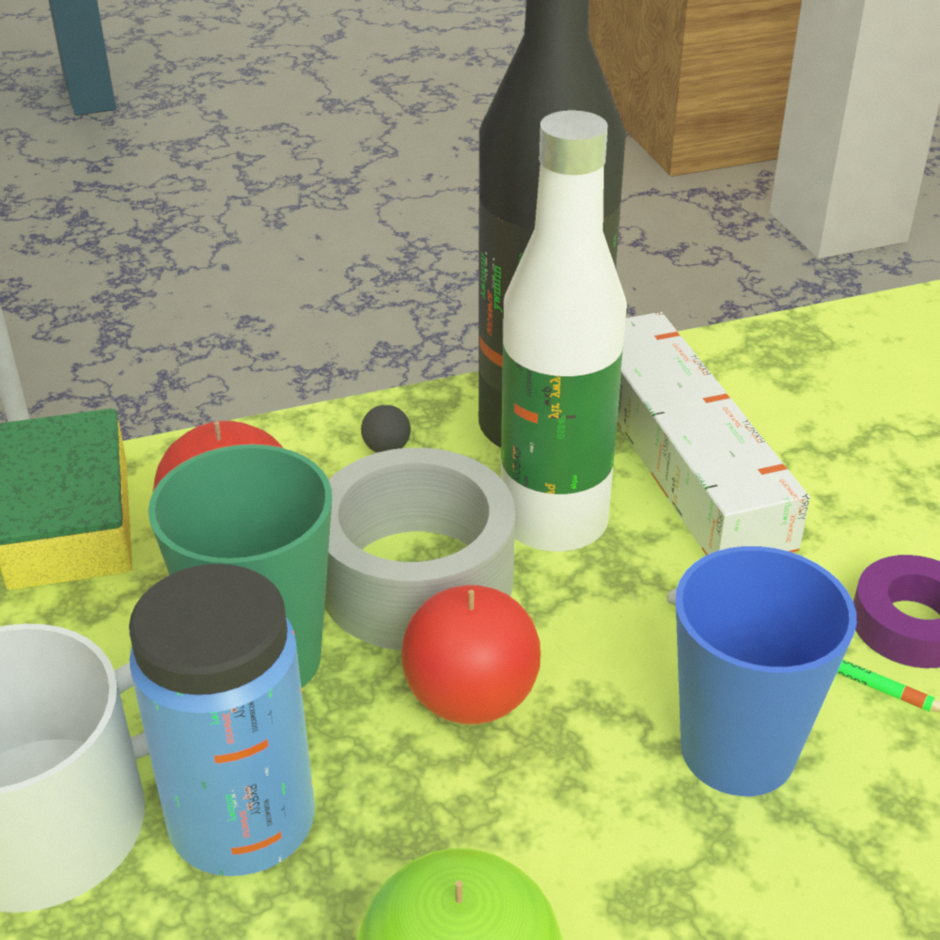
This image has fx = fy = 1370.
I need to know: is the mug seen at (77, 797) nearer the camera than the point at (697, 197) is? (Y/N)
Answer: Y
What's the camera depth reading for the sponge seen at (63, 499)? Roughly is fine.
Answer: approx. 71 centimetres
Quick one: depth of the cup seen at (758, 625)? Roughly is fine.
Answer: approx. 62 centimetres
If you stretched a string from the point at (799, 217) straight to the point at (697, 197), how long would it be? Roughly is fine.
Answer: approx. 24 centimetres
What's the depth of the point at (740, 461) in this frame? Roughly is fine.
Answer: approx. 73 centimetres
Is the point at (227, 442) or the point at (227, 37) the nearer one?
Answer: the point at (227, 442)
